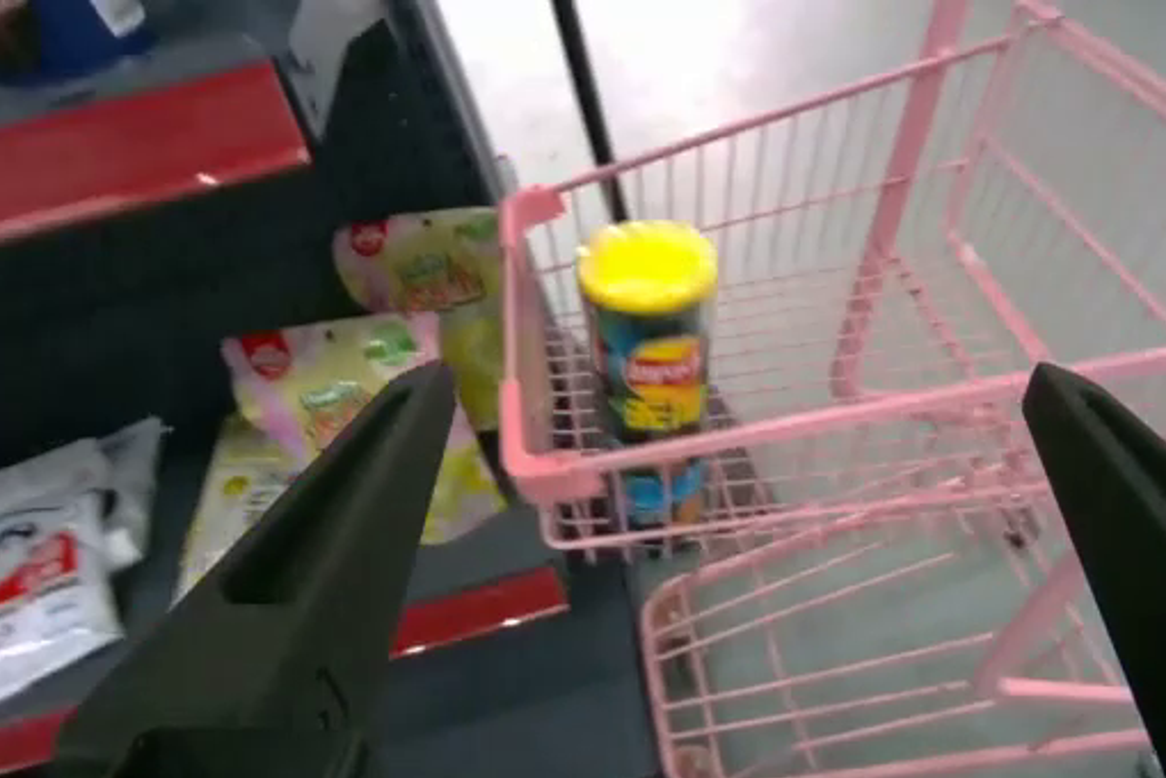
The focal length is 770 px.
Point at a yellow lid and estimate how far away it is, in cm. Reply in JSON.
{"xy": [648, 259], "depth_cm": 37.4}
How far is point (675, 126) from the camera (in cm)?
213.6
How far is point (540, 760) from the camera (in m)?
0.914
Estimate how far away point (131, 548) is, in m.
0.689
